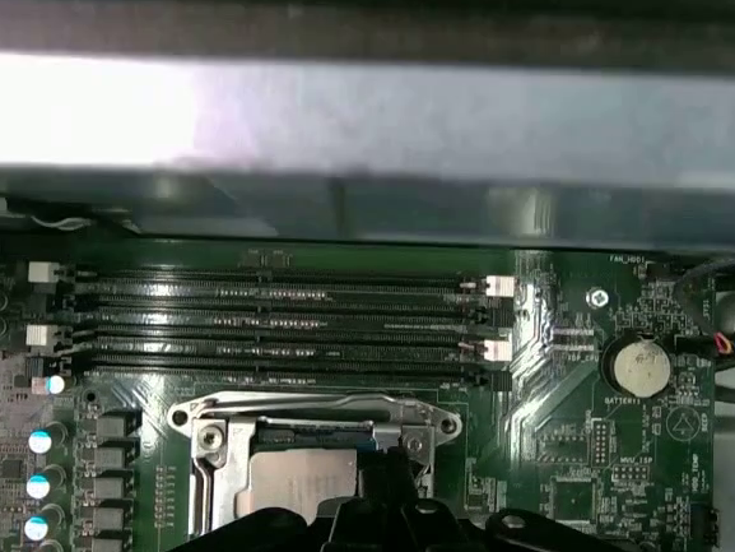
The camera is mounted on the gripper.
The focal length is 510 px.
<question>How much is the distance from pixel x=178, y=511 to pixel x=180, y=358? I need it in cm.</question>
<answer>I'd say 5.3 cm.</answer>
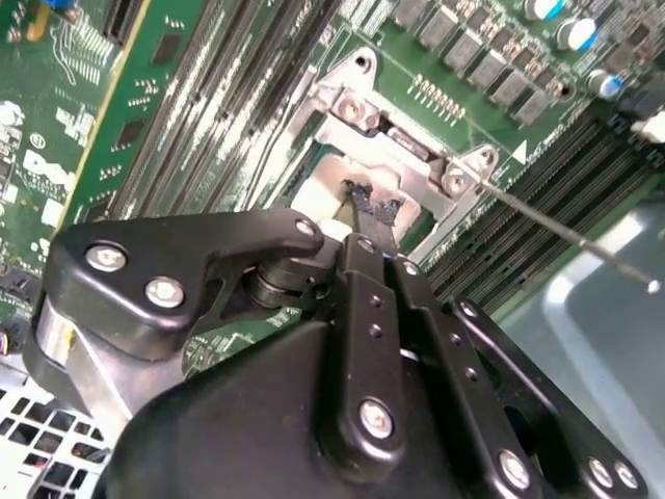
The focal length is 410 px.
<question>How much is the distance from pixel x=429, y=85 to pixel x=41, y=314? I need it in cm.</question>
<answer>I'd say 12.5 cm.</answer>
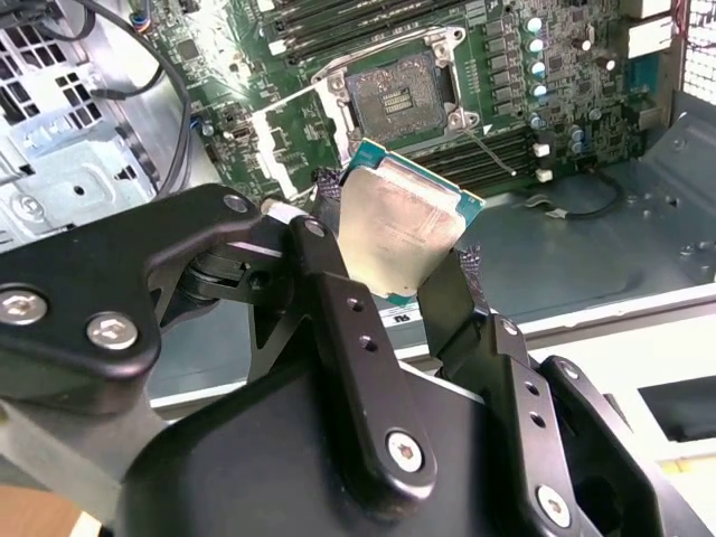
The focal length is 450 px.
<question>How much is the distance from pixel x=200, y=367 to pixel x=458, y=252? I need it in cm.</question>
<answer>I'd say 20.8 cm.</answer>
